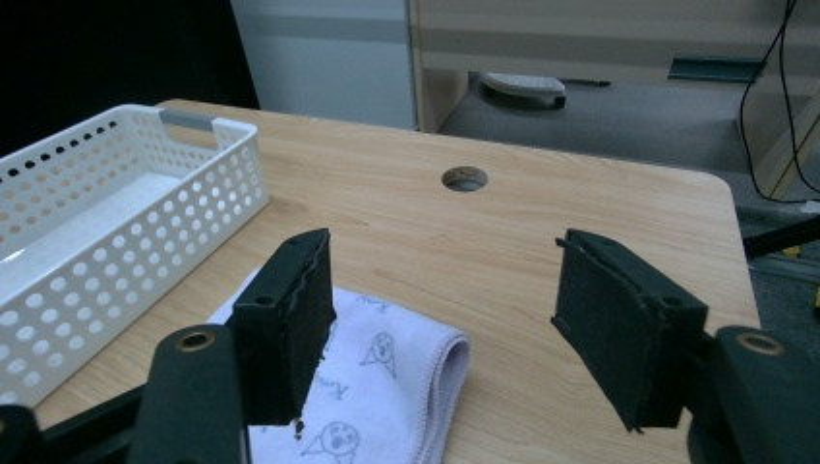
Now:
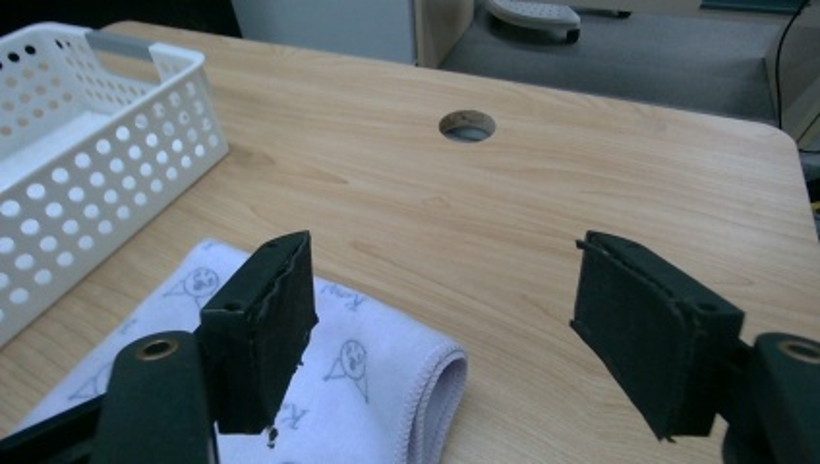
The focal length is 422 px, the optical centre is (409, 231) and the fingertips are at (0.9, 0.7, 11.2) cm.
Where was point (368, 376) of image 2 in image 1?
[395, 357]
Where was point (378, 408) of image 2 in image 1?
[404, 380]
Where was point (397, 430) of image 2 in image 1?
[419, 392]
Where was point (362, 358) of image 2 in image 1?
[390, 345]
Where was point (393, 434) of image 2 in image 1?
[416, 395]
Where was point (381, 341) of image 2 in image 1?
[405, 331]
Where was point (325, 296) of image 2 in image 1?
[360, 304]
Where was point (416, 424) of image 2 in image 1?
[433, 387]
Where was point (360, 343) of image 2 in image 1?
[388, 334]
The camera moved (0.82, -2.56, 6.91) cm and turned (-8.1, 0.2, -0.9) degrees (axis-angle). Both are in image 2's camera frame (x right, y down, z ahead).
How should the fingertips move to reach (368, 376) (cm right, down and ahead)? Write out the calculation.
In image 1: (395, 357)
Lens distortion: small
Corrected for the turn = (395, 357) rotated by (8.1, -0.2, 0.9) degrees = (393, 294)
Disparity in y = 294 - 376 = -82 px
Pixels from centre = 294 - 231 = 63 px
Depth = (focal length · move down - pixels from centre · move ahead) / disparity = (422 · (-2.56) - 63 · 6.91) / (-82) = (-1080.32 - 435.33) / (-82) = -1515.65 / (-82) = 18.5 cm
Right of the camera = (x - centre x) · depth / focal length = (368 - 409) · 18.5 / 422 = -1.8 cm
Down from the camera = (y - centre y) · depth / focal length = (376 - 231) · 18.5 / 422 = 6.4 cm
Offset = (right, down, depth) - fingertips = (-1.8, 6.4, 18.5) - (0.9, 0.7, 11.2) = (-2.7, 5.7, 7.3) cm
Would the fingertips close on that exact spot? no
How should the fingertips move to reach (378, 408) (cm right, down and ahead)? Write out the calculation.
In image 1: (404, 380)
Lens distortion: small
Corrected for the turn = (404, 380) rotated by (8.1, -0.2, 0.9) degrees = (401, 316)
Disparity in y = 316 - 408 = -92 px
Pixels from centre = 316 - 231 = 85 px
Depth = (focal length · move down - pixels from centre · move ahead) / disparity = (422 · (-2.56) - 85 · 6.91) / (-92) = (-1080.32 - 587.35) / (-92) = -1667.67 / (-92) = 18.1 cm
Right of the camera = (x - centre x) · depth / focal length = (378 - 409) · 18.1 / 422 = -1.3 cm
Down from the camera = (y - centre y) · depth / focal length = (408 - 231) · 18.1 / 422 = 7.6 cm
Offset = (right, down, depth) - fingertips = (-1.3, 7.6, 18.1) - (0.9, 0.7, 11.2) = (-2.2, 6.9, 6.9) cm
Would the fingertips close on that exact spot? no
